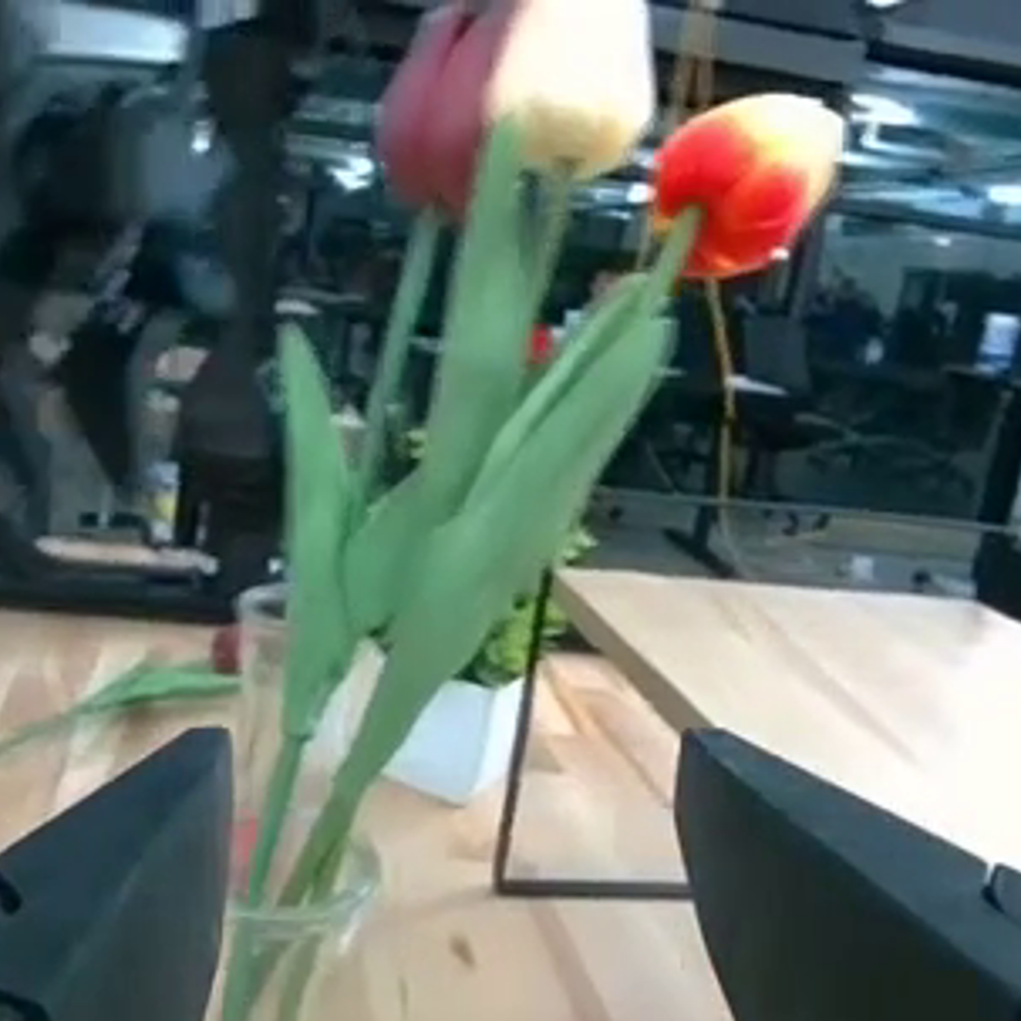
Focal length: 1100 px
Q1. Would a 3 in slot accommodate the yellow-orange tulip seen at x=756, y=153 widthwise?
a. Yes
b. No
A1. a

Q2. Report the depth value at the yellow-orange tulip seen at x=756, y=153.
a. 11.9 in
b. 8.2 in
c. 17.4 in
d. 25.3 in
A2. b

